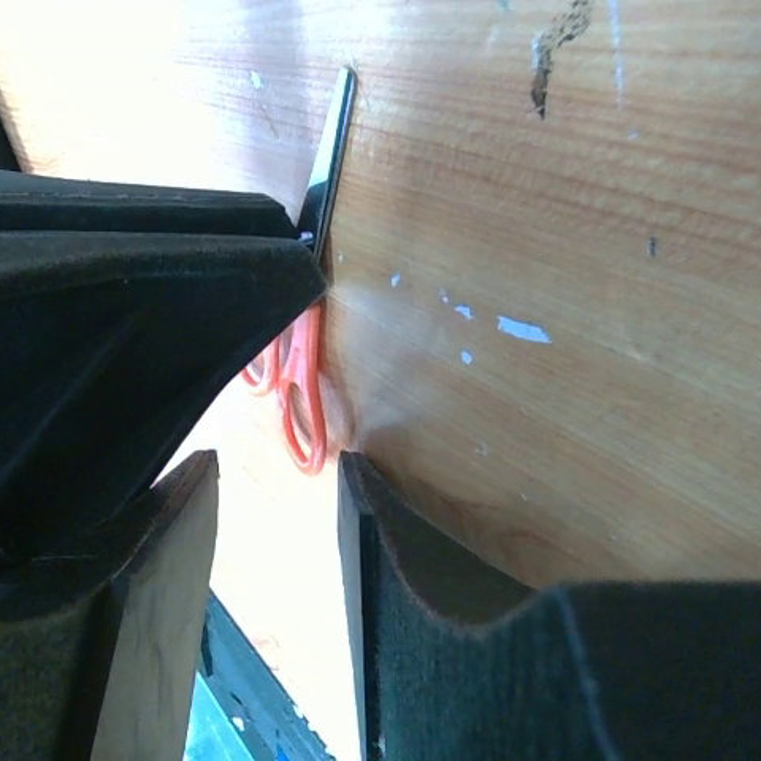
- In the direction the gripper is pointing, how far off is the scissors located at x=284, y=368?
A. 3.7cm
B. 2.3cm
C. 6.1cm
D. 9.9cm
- B
